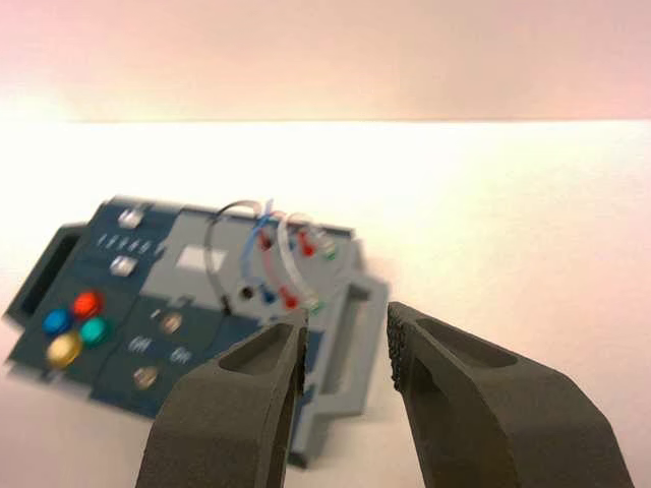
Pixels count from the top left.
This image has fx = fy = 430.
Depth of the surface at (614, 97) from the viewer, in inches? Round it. 20 inches
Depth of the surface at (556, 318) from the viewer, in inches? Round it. 17 inches
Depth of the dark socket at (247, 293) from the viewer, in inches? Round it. 16 inches
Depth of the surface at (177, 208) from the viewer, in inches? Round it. 19 inches
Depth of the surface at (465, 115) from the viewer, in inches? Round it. 23 inches
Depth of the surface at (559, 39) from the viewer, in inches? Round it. 19 inches
